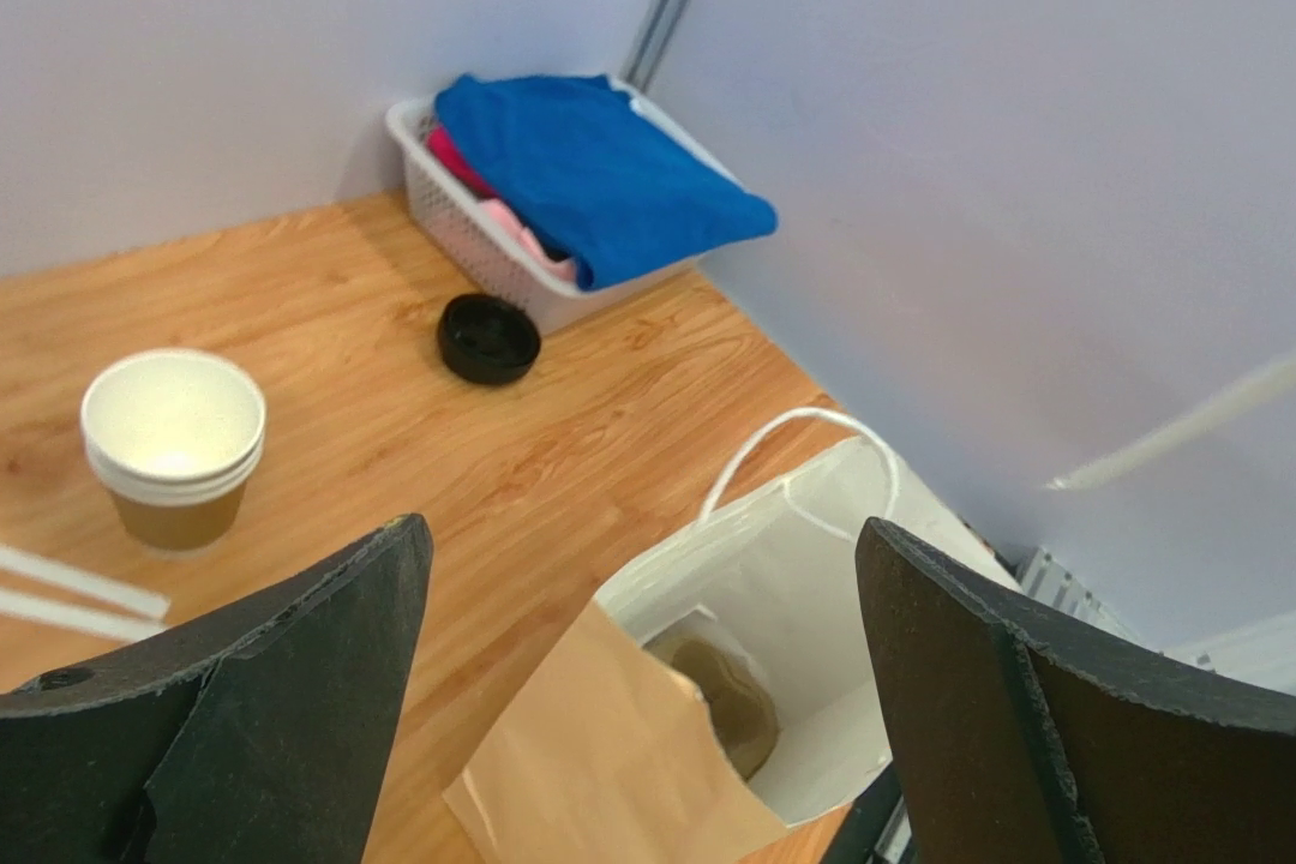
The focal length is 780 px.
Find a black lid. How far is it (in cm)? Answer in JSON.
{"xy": [489, 337], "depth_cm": 69.5}
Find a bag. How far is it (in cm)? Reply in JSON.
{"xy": [595, 781], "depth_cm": 34.2}
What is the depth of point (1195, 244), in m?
0.684
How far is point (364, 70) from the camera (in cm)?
65.4
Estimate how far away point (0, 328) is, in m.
0.535
